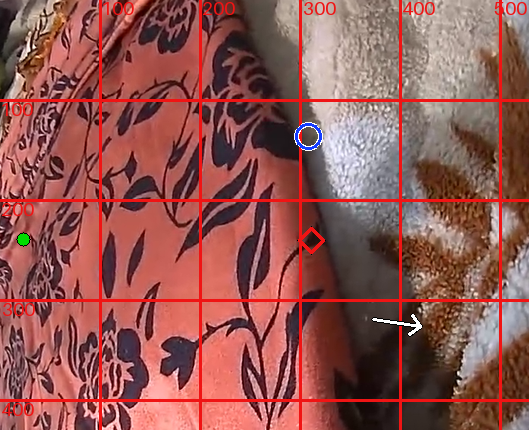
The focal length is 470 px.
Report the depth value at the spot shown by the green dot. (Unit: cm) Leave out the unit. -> 35.1
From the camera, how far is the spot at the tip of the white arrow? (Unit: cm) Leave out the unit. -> 10.4
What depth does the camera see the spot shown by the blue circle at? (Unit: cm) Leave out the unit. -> 14.2
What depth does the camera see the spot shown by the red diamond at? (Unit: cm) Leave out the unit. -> 12.2
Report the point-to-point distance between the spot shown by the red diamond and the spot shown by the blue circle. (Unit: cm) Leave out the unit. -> 3.7
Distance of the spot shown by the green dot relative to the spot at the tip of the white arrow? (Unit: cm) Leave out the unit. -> 34.1
